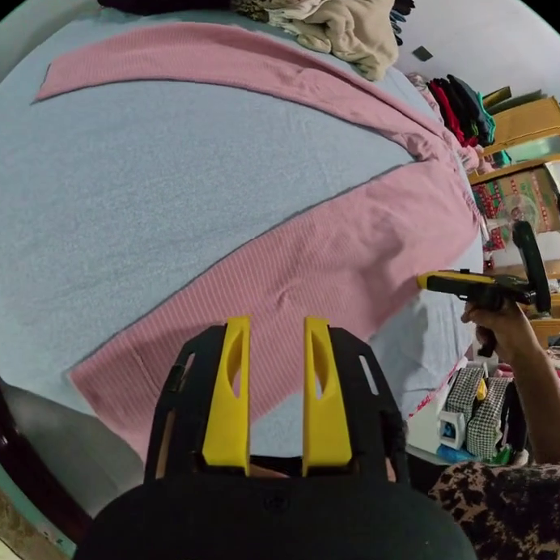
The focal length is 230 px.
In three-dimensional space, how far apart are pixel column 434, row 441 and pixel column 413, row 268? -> Around 135.7 centimetres
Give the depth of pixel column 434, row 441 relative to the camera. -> Around 94.4 centimetres
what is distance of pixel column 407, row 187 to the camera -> Around 32.8 centimetres
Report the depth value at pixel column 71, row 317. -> Around 12.3 centimetres
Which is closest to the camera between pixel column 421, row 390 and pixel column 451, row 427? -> Pixel column 421, row 390
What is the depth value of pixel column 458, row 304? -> Around 37.8 centimetres
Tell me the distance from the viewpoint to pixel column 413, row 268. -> Around 30.2 centimetres
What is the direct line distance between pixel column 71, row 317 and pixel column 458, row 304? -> Around 56.9 centimetres
